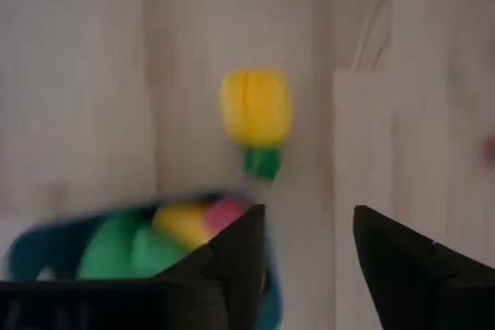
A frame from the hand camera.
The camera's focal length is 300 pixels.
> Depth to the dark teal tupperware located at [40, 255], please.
I'd say 18.5 cm.
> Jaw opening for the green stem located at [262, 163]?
Around 2.5 cm across.
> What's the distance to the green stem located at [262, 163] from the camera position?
Estimated at 21.3 cm.
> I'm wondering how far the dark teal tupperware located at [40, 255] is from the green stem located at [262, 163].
Around 15.1 cm, point to point.
